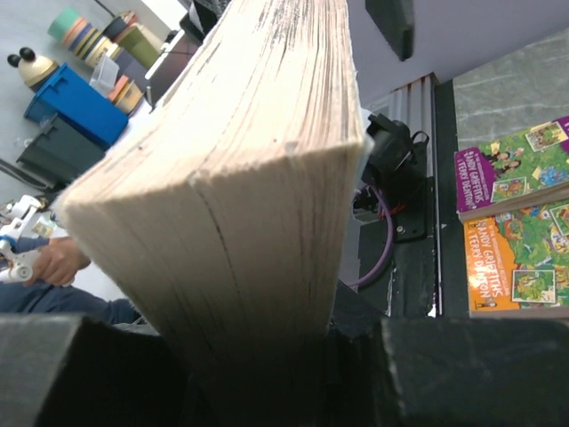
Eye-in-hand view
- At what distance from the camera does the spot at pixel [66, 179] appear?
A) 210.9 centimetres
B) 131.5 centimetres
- A) 210.9 centimetres
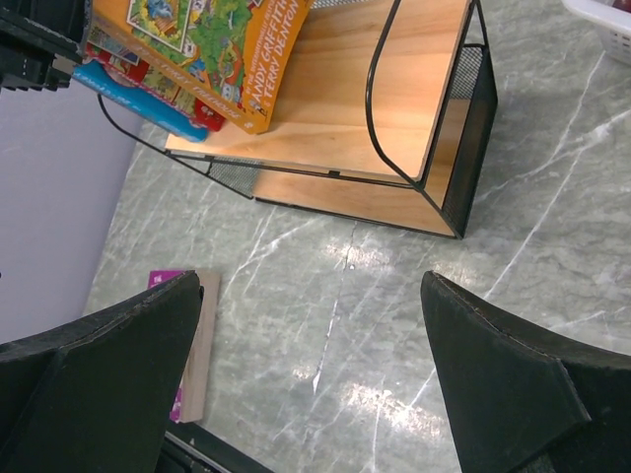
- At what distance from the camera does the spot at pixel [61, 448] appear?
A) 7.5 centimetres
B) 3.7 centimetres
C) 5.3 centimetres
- A) 7.5 centimetres
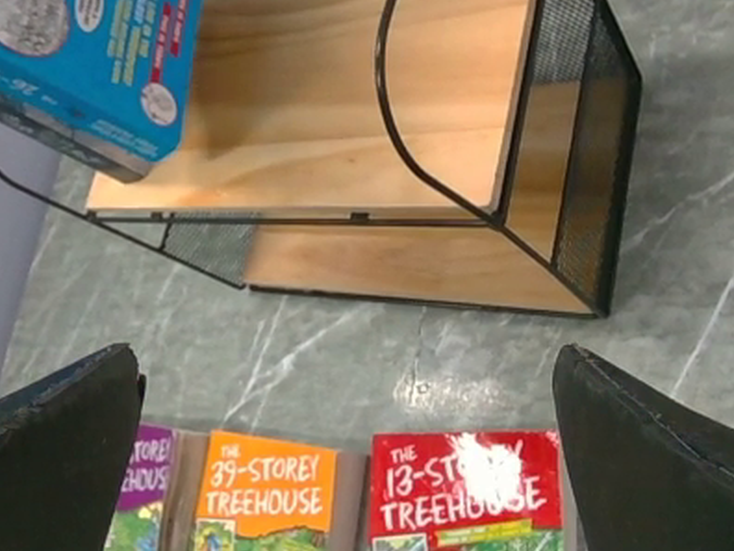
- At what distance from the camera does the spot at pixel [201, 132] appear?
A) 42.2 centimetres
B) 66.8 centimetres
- A) 42.2 centimetres
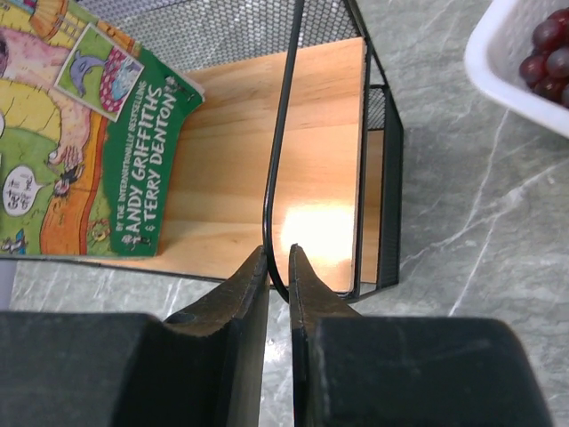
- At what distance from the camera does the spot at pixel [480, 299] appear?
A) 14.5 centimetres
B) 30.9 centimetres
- B) 30.9 centimetres
